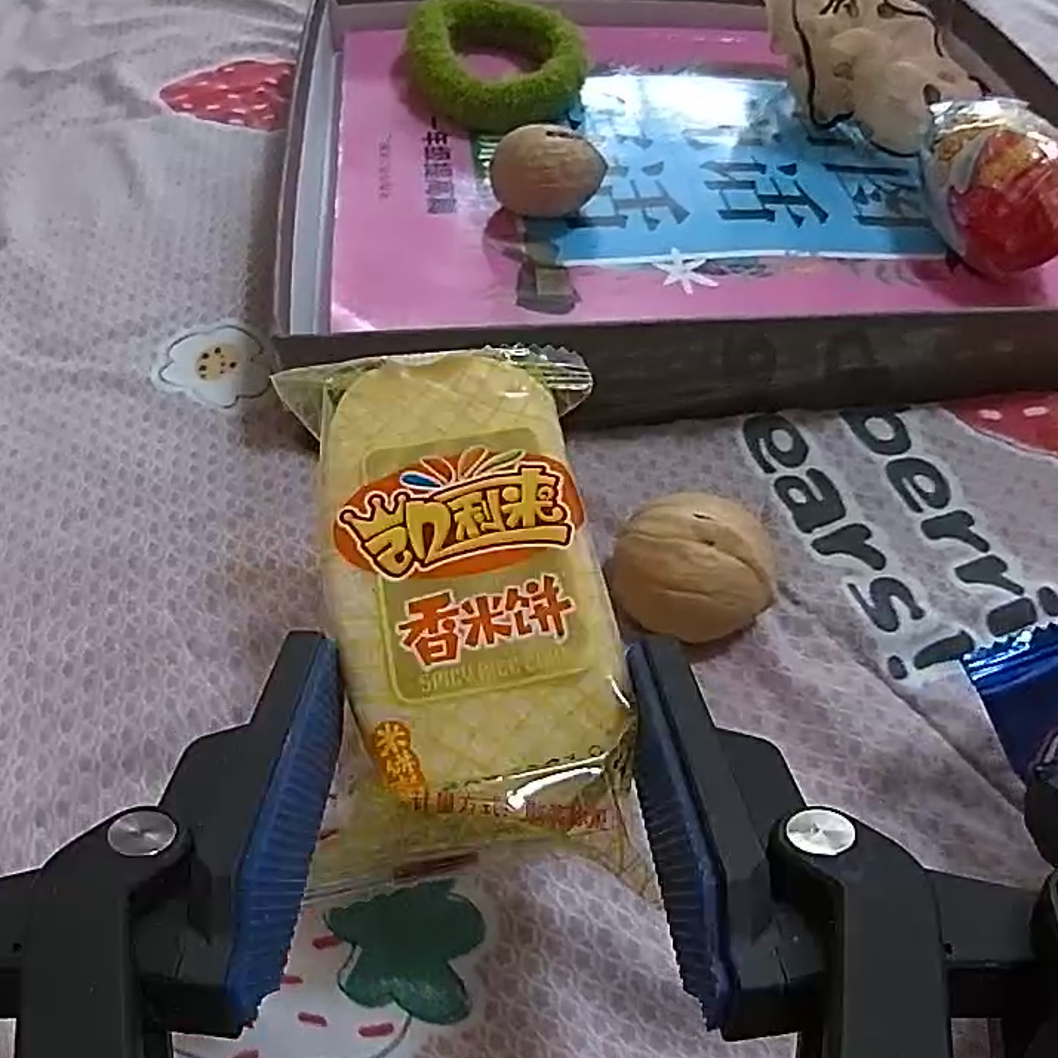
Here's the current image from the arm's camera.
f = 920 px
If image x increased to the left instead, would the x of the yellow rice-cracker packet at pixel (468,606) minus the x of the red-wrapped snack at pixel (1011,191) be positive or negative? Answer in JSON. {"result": "positive"}
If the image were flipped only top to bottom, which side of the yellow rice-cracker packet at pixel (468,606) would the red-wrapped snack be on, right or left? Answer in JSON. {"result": "right"}
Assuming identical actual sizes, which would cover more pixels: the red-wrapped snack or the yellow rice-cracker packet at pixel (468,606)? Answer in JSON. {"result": "the yellow rice-cracker packet"}
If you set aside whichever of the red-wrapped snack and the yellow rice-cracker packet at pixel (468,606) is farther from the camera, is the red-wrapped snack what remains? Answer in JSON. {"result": "no"}
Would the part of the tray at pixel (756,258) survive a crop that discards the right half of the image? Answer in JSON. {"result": "no"}
